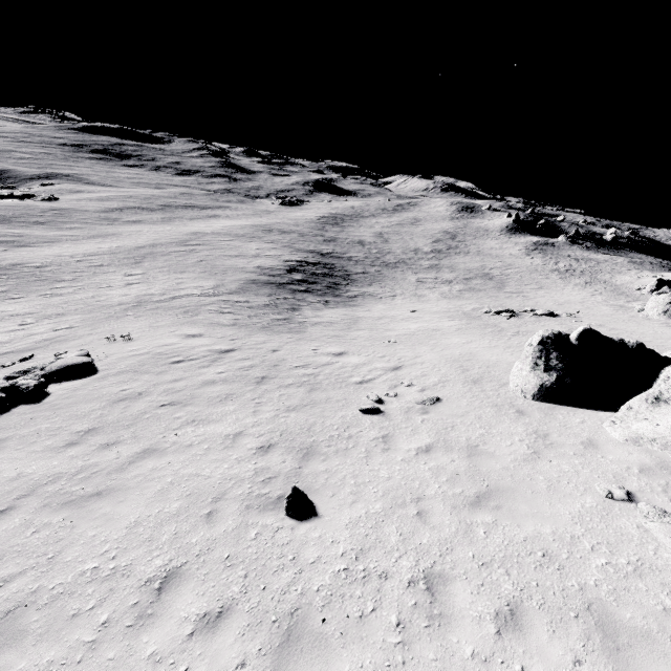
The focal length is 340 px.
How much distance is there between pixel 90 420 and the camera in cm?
996

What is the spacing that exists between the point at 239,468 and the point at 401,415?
5.14m

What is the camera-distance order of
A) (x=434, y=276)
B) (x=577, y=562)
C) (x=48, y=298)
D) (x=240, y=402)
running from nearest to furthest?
1. (x=577, y=562)
2. (x=240, y=402)
3. (x=48, y=298)
4. (x=434, y=276)

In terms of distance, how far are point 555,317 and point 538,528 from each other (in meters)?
26.3

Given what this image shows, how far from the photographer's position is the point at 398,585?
527 cm

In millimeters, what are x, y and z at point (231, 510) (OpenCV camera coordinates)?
(-2119, 3547, 6816)

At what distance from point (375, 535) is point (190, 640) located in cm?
320

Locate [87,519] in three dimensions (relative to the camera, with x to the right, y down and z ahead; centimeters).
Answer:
(-486, 361, 657)

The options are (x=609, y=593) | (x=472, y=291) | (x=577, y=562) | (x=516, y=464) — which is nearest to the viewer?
(x=609, y=593)

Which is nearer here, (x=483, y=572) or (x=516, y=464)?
(x=483, y=572)

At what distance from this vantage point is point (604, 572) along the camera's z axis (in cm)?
525

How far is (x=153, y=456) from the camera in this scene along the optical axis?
8.46 metres

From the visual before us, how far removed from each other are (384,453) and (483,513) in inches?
107

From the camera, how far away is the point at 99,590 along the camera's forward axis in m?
5.24

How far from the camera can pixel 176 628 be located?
473cm

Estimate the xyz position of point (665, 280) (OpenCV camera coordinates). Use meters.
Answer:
(41.22, -6.88, 41.94)

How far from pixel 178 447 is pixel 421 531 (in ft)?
20.8

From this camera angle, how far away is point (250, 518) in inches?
260

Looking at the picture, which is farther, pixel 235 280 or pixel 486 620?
pixel 235 280

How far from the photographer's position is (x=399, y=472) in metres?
7.95

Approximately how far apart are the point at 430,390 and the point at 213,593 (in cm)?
939

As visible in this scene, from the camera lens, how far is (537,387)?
11.2 metres

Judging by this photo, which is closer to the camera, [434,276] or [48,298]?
[48,298]
